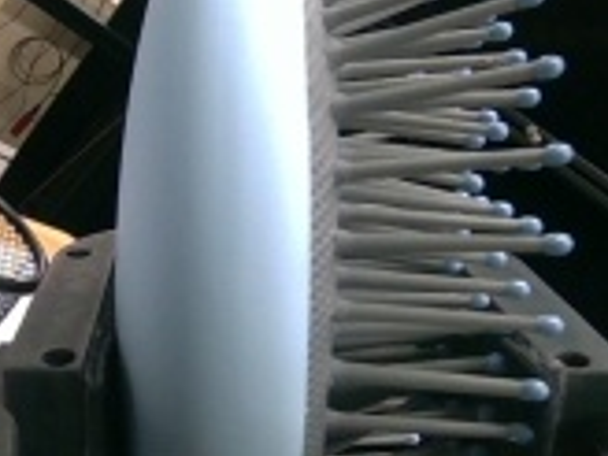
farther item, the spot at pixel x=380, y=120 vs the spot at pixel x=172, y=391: the spot at pixel x=380, y=120
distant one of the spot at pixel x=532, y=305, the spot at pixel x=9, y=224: the spot at pixel x=9, y=224
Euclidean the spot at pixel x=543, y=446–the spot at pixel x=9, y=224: 26.8 cm
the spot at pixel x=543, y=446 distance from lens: 8.4 cm
